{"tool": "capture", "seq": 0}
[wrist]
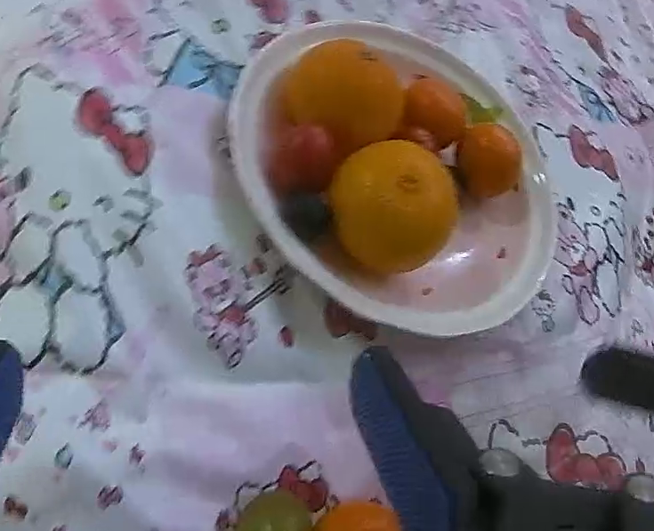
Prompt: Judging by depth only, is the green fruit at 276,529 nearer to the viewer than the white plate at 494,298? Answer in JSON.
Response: {"answer": true}

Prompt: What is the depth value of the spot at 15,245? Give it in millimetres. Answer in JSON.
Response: {"answer_mm": 193}

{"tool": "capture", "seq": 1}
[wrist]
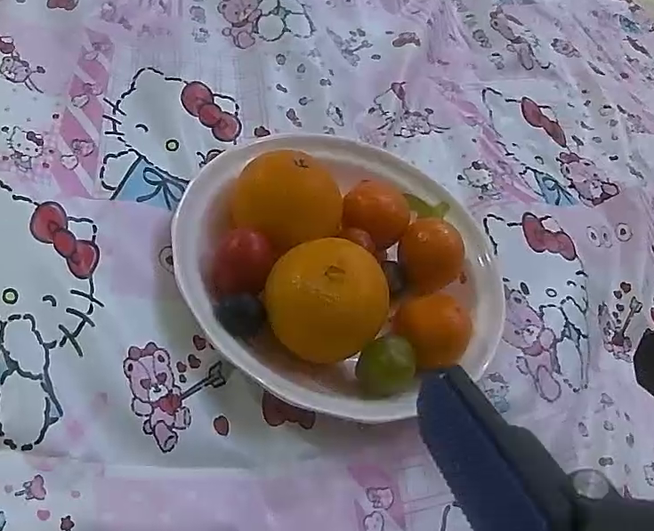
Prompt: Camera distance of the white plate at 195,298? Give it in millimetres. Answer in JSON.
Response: {"answer_mm": 259}

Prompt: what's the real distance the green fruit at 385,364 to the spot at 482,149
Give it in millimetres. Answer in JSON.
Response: {"answer_mm": 228}

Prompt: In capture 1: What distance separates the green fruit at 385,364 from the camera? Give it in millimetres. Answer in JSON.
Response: {"answer_mm": 266}

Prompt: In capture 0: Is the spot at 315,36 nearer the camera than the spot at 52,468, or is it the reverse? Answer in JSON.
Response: {"answer": "spot at 52,468"}

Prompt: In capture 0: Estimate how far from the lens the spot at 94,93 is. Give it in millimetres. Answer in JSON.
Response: {"answer_mm": 232}

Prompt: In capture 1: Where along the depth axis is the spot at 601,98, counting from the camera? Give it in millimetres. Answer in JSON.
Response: {"answer_mm": 513}

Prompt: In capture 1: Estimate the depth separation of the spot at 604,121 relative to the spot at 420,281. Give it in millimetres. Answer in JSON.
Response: {"answer_mm": 170}

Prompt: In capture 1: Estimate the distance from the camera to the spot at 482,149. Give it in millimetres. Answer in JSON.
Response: {"answer_mm": 421}

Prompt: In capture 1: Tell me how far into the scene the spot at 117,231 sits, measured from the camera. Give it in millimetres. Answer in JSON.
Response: {"answer_mm": 276}

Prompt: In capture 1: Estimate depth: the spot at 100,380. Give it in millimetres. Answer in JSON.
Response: {"answer_mm": 227}

